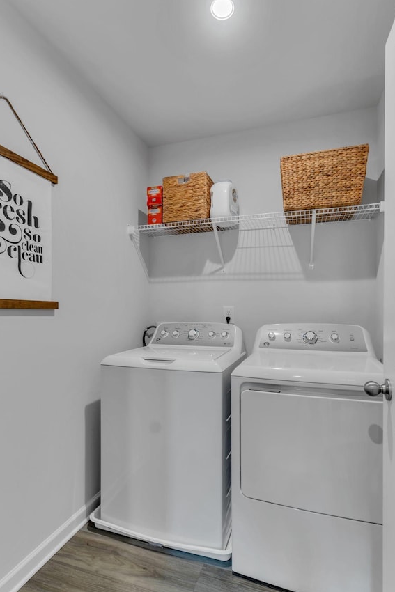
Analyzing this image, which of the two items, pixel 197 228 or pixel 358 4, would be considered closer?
pixel 358 4

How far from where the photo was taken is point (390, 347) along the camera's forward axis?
96 cm

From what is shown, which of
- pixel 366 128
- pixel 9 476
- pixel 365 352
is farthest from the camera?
pixel 366 128

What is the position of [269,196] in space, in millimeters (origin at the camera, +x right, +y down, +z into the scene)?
(487, -667, 2266)

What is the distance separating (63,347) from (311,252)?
153 centimetres

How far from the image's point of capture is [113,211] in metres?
2.10

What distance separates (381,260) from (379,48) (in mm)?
1016

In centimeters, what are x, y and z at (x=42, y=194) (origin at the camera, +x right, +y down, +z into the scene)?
(-71, -46, 155)

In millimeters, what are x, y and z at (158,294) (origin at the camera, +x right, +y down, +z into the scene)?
(-294, -4, 2523)

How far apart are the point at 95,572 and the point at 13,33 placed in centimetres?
232

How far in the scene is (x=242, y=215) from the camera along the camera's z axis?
2.20 metres

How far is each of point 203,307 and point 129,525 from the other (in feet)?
4.48

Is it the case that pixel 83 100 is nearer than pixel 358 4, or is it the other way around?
pixel 358 4

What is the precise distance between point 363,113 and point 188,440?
217cm

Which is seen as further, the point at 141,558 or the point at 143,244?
the point at 143,244

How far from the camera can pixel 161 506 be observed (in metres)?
1.56

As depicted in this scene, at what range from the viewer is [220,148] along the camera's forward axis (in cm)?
241

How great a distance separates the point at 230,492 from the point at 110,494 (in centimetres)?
62

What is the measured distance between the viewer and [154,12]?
4.77 feet

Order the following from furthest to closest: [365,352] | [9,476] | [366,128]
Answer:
[366,128], [365,352], [9,476]

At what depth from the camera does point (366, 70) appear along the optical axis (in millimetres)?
1776

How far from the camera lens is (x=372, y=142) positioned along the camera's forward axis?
2.08 meters

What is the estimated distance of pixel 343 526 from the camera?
124 cm
